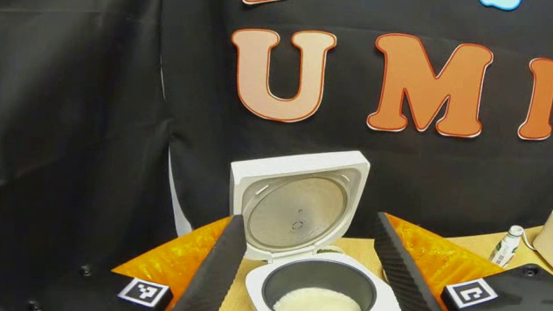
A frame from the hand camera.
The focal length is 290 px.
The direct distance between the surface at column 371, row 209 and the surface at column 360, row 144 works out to 26 cm.
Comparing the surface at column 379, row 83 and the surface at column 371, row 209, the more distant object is the surface at column 371, row 209.
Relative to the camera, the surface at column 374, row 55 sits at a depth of 71 cm.
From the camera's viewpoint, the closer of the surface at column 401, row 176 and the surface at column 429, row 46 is the surface at column 429, row 46.
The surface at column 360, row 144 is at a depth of 81 cm.
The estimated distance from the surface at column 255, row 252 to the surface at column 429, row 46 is 74 cm.
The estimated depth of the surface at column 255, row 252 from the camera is 48 cm.
